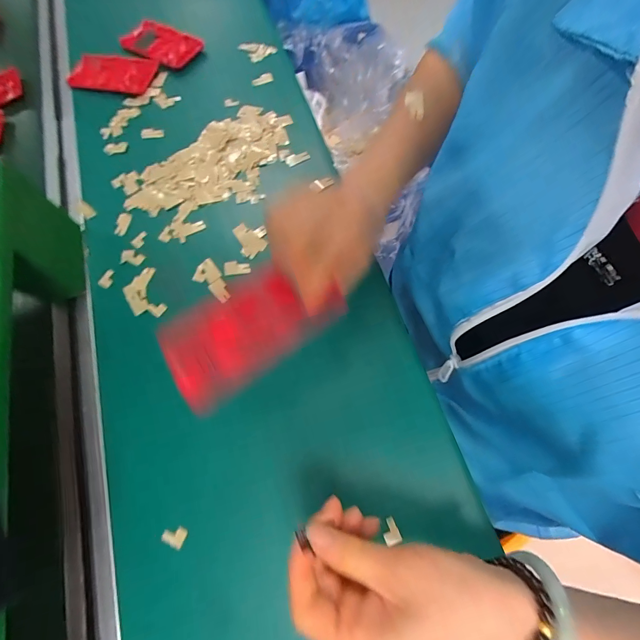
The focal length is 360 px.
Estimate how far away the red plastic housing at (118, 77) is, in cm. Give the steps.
Endpoints: (73, 69), (154, 78)
Physical span ~ 11.5 cm
Apparent span = sqrt((154 - 73)**2 + (78 - 69)**2) = 81 px
Distance = focal length * physical span / apparent span = 360 * 11.5 / 81 = 51.1 cm
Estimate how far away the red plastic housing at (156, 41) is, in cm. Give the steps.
Endpoints: (129, 32), (195, 58)
Physical span ~ 10.3 cm
Apparent span = sqrt((195 - 129)**2 + (58 - 32)**2) = 71 px
Distance = focal length * physical span / apparent span = 360 * 10.3 / 71 = 52.2 cm
